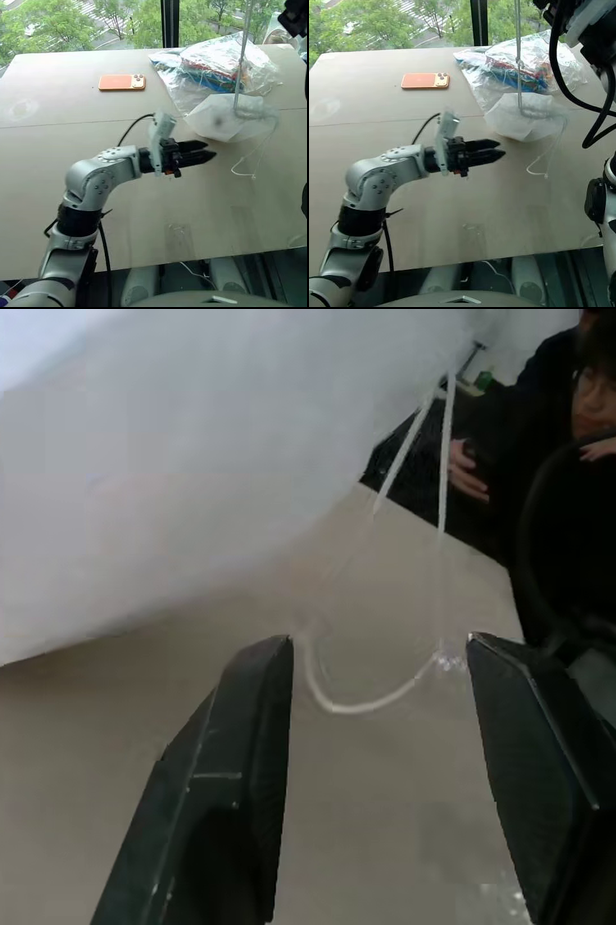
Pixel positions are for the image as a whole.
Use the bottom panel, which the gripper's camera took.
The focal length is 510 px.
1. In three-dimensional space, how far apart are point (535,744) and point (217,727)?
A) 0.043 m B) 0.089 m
A) 0.043 m
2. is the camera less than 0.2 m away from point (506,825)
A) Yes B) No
A) Yes
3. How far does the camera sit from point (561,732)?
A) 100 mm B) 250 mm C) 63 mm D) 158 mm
C) 63 mm
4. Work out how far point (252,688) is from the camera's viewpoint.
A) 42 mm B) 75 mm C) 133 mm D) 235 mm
B) 75 mm
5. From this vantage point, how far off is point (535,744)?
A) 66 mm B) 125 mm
A) 66 mm
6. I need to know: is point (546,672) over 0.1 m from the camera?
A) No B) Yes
A) No
